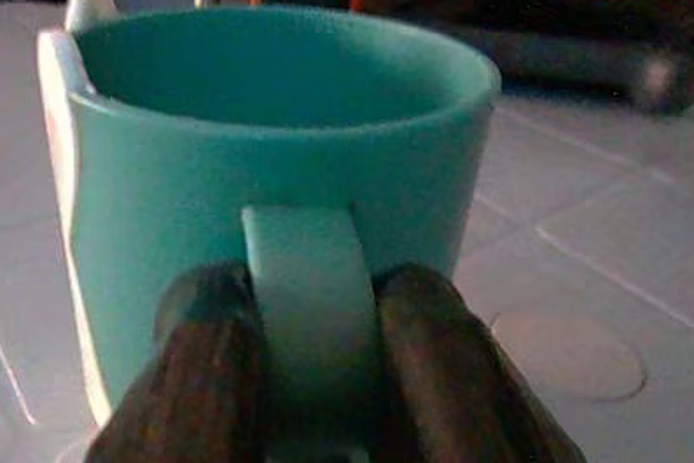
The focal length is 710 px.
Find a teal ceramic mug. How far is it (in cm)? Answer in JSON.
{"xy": [303, 144], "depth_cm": 9.2}
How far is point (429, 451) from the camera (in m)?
0.063
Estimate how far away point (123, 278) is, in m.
0.115
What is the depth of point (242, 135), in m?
0.092
